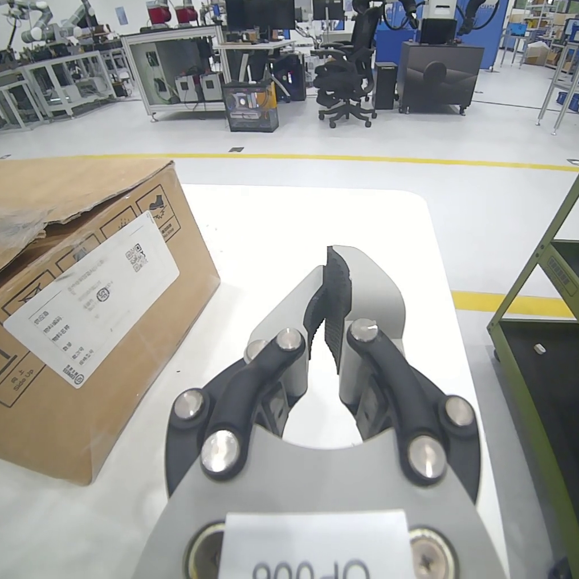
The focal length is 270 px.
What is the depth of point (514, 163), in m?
2.022
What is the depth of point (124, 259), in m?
0.215
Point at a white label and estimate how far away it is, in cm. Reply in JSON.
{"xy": [88, 303], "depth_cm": 19.0}
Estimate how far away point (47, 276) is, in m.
0.161
